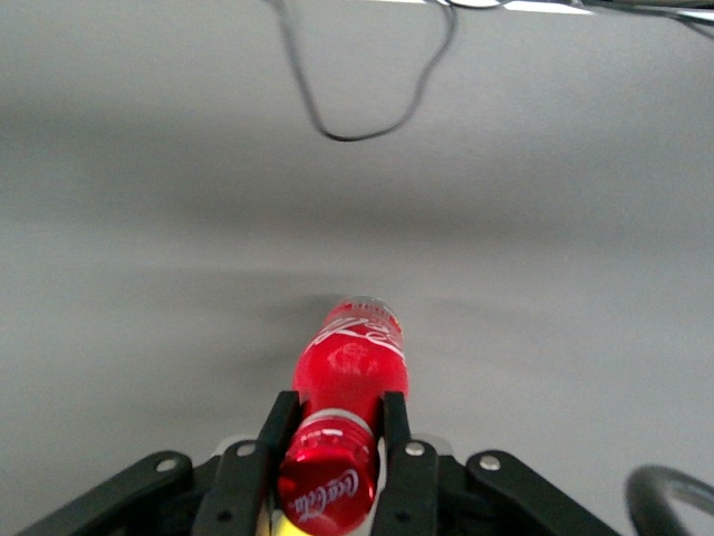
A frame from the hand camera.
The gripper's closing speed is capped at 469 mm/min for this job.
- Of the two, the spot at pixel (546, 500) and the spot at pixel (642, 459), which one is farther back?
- The spot at pixel (642, 459)
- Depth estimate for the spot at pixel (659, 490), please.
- Approx. 410 millimeters
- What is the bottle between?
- The bottle is between the two black gripper fingers.
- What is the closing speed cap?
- The closing speed is capped at 469 mm/min.
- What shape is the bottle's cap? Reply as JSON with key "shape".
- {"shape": "round"}
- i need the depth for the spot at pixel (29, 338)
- Approx. 383 millimeters
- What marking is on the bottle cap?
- White cursive Coca-Cola lettering
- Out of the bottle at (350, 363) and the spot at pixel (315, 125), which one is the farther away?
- The spot at pixel (315, 125)
